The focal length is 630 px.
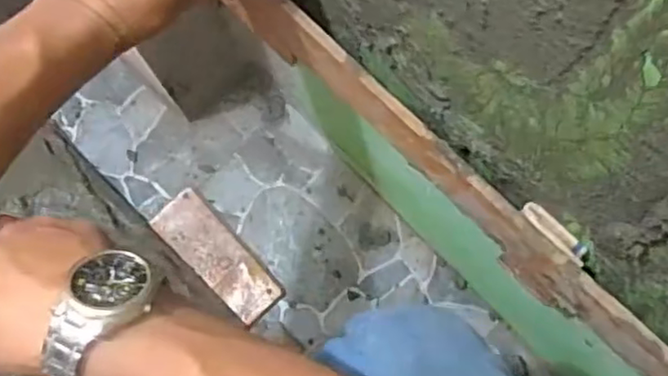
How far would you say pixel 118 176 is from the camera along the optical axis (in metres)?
0.83

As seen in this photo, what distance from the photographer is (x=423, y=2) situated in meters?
0.38

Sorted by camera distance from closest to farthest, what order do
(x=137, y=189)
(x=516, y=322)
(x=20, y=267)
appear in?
(x=20, y=267) → (x=516, y=322) → (x=137, y=189)

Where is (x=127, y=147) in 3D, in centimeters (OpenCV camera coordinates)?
(-27.4, -5.4, 83.4)

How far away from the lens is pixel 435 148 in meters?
0.46

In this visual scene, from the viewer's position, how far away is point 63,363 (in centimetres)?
26.7

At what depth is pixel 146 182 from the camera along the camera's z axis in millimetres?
827

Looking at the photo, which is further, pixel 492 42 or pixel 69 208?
pixel 69 208

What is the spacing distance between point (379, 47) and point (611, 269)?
0.744 feet

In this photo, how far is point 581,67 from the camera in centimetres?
30.1

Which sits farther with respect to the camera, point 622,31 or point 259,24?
point 259,24

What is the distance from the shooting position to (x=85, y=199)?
0.79m

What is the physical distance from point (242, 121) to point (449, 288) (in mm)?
343

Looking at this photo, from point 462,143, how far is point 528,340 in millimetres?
370

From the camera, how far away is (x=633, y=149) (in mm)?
317

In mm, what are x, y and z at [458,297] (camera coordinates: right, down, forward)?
(151, 133, 760)

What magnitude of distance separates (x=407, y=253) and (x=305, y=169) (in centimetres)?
17.1

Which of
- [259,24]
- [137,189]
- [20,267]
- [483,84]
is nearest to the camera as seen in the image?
[20,267]

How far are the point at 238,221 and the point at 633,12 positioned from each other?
619 millimetres

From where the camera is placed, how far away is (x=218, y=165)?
32.32 inches

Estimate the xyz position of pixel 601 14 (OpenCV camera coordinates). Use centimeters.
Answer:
(11.3, -7.3, 26.5)

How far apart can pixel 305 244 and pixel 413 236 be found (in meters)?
0.14

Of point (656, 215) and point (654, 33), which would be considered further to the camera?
point (656, 215)
